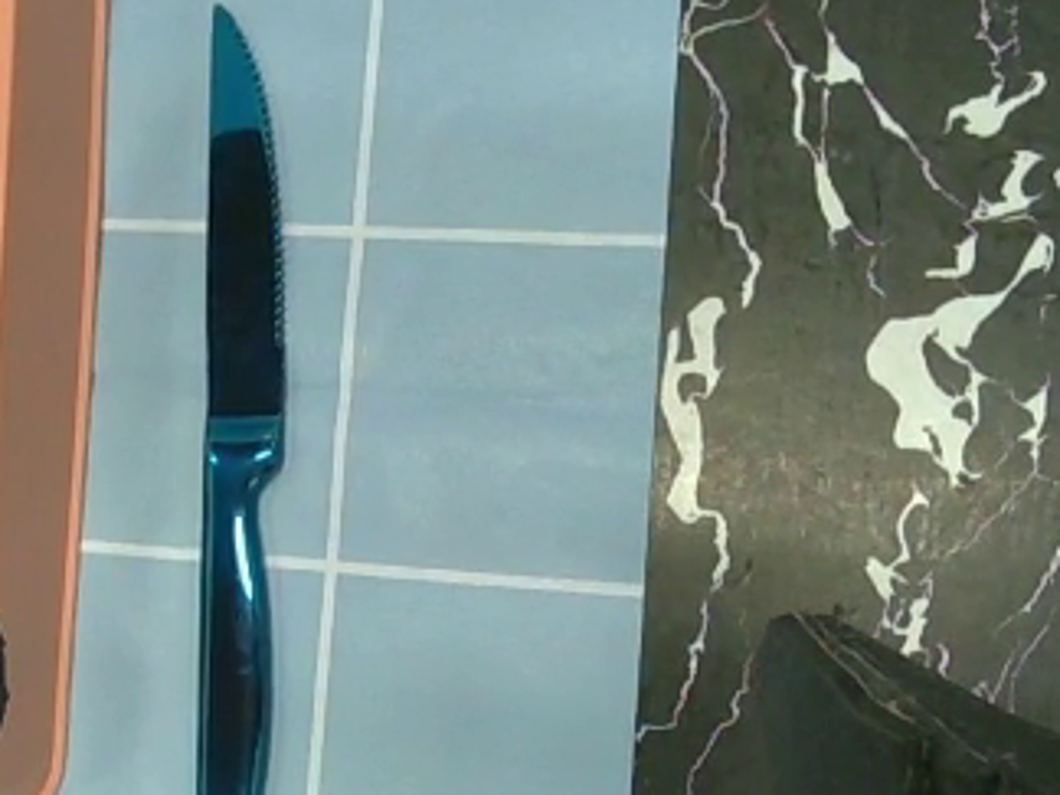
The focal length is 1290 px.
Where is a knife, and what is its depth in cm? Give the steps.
Position in the image: (243, 515)
Edges: (206, 448), (284, 449)
Span in pixels = √((284 - 206)² + (449 - 448)²) = 78 px
Real span ≈ 2.0 cm
Depth = focal length · real span / span in pixels = 1290 · 2.0 / 78 = 33.1 cm
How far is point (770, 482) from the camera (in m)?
0.295
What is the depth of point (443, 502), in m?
0.308
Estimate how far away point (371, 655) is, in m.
0.310
